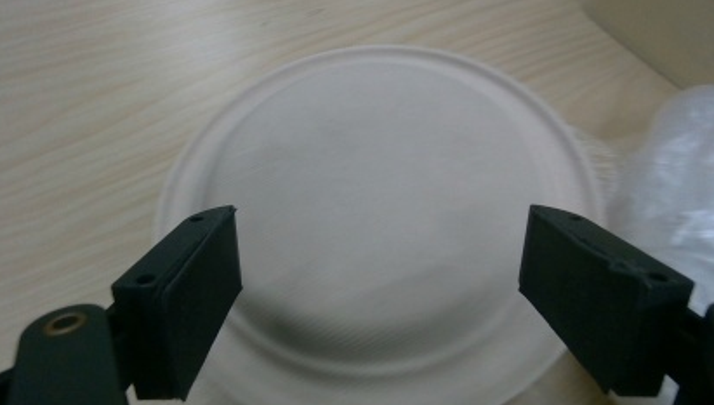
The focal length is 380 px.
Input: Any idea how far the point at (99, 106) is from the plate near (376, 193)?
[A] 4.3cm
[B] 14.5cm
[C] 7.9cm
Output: [B] 14.5cm
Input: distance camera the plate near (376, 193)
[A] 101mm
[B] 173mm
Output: [B] 173mm
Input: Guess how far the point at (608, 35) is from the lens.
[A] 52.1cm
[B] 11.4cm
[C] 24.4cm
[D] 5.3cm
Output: [C] 24.4cm
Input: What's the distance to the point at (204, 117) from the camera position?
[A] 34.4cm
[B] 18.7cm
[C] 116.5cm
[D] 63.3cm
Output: [B] 18.7cm
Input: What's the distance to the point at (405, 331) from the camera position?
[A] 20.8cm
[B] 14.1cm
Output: [B] 14.1cm
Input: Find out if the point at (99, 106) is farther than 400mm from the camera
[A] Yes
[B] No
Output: [B] No
